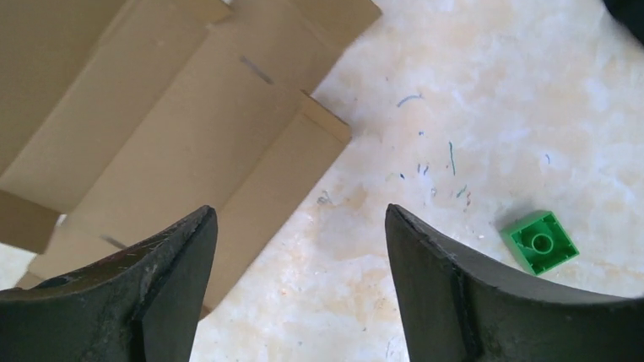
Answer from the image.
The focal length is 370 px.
Question: Would the small green cube seen at (x=535, y=237) be on the left or right hand side of a person facing the camera head-on?
Answer: left

Question: To fix the centring error on the box seen at (x=138, y=115), should the camera be rotated right or left?
Answer: left

Question: Which half of the photo should I crop off to remove the small green cube seen at (x=535, y=237), right or left?
Answer: right

